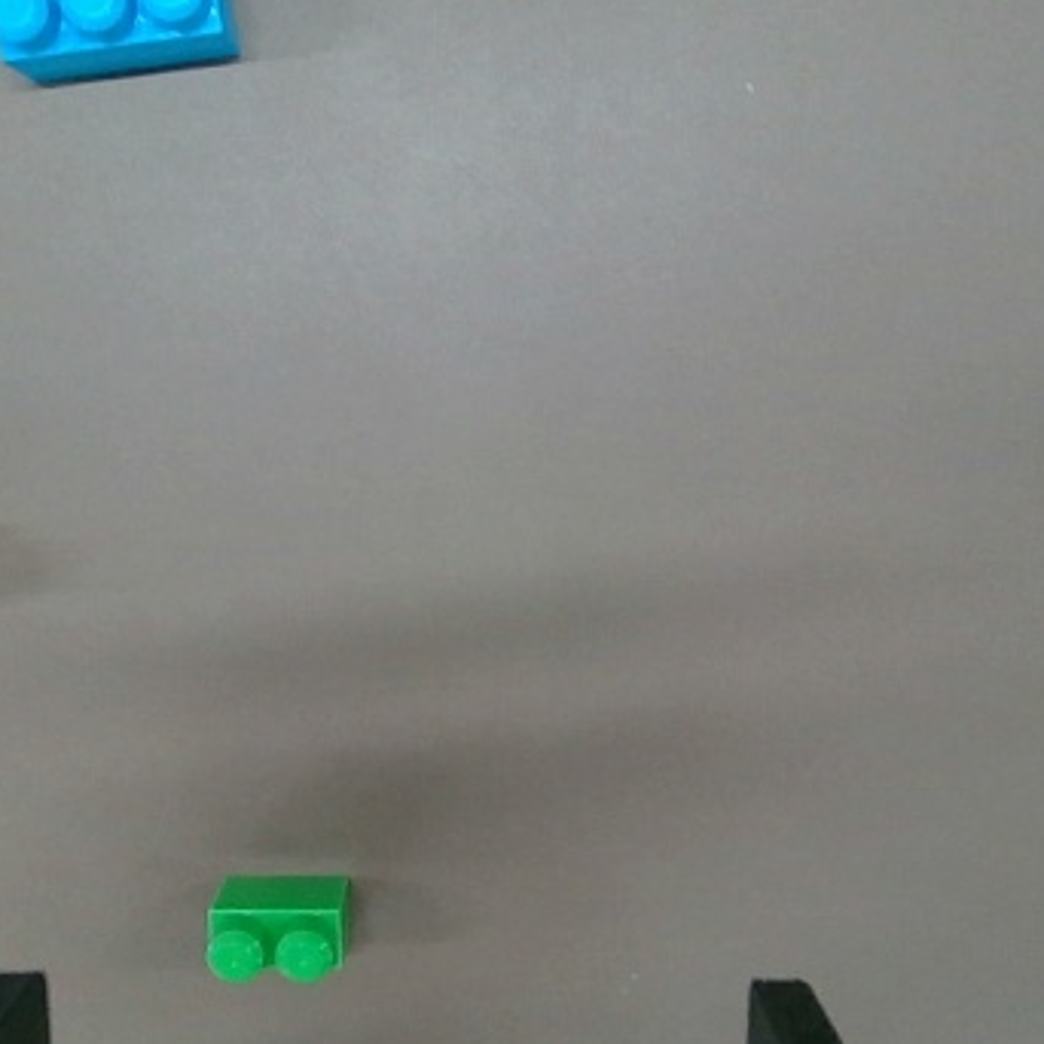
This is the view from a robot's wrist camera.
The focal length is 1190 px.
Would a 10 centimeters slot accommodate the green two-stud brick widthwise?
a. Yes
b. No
a.

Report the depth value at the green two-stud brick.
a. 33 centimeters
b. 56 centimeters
b.

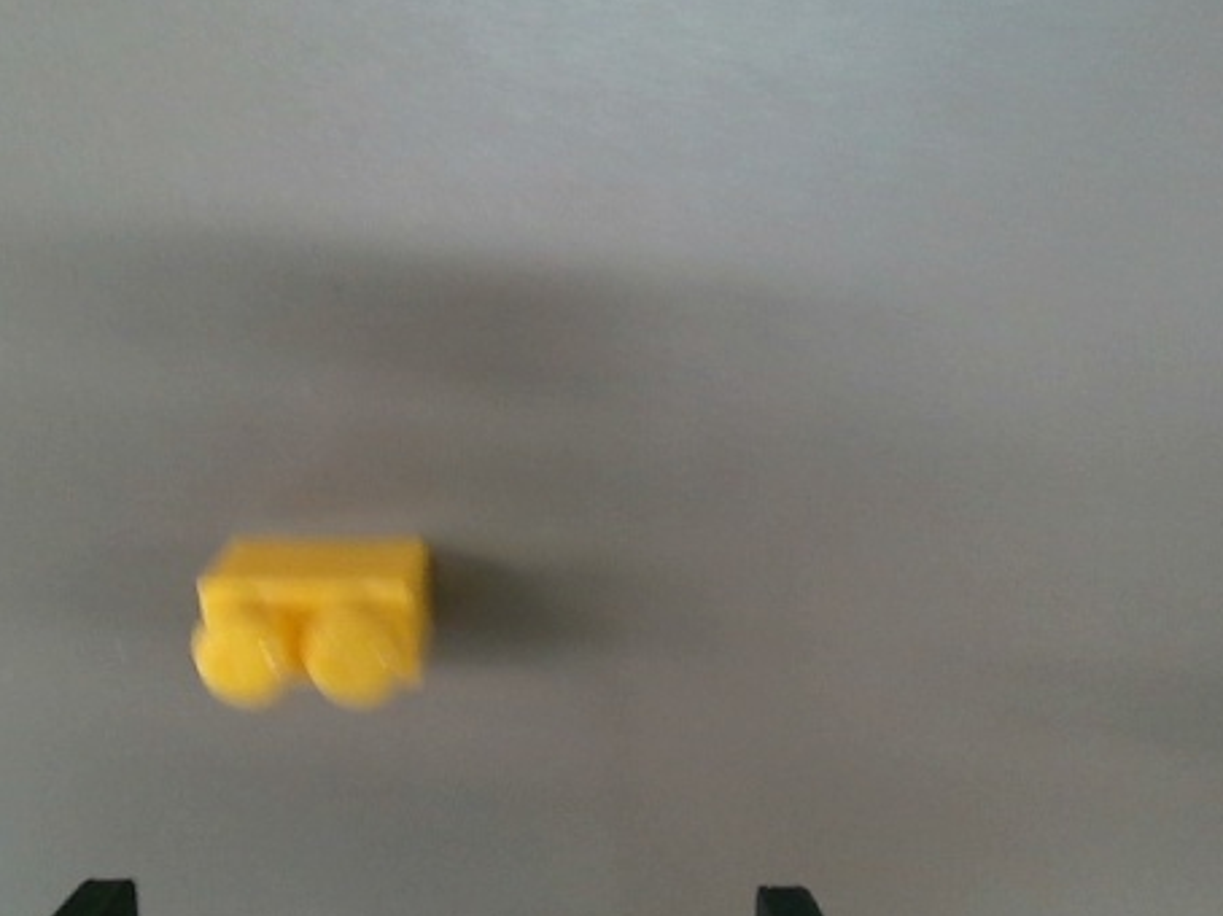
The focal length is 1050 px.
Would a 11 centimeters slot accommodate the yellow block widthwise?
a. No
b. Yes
b.

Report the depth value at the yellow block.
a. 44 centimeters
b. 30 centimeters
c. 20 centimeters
b.

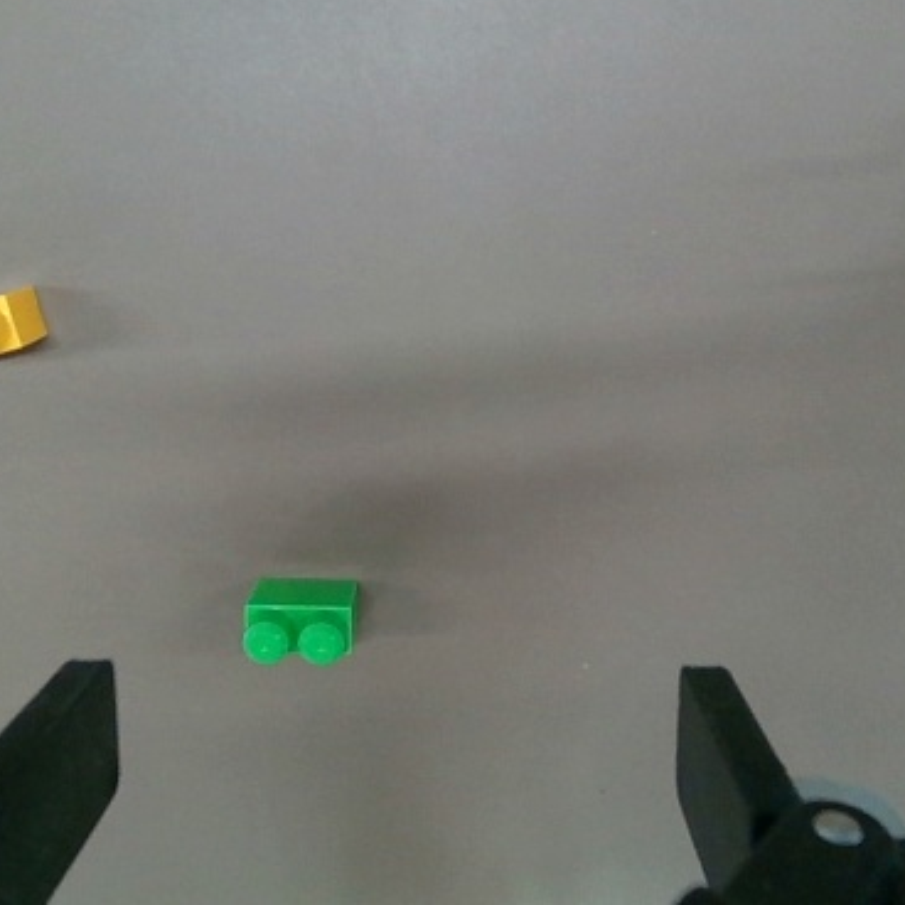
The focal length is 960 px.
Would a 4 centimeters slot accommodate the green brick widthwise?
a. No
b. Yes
a.

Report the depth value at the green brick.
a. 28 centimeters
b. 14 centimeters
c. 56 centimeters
c.

